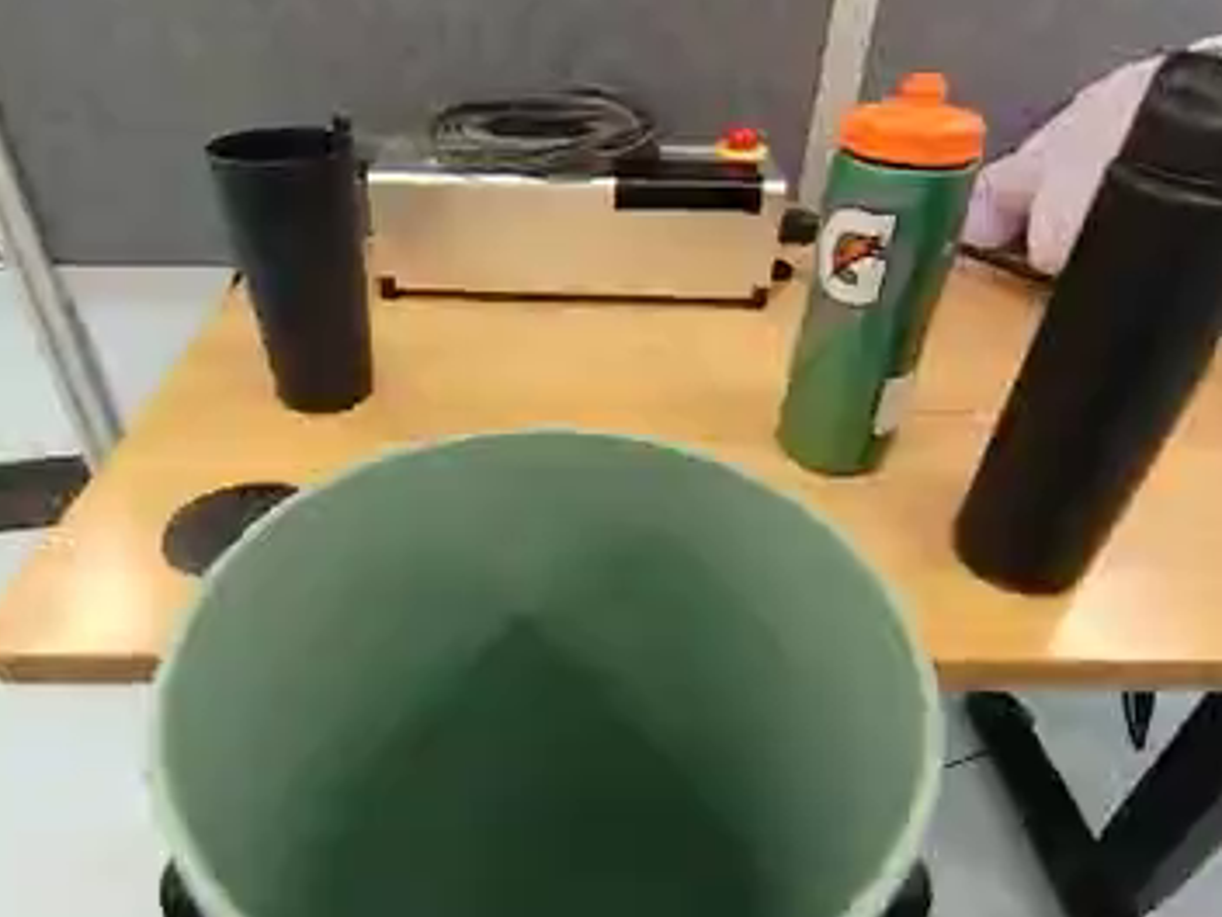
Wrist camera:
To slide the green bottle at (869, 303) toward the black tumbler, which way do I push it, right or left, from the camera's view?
left

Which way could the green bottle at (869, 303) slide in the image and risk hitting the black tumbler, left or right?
left

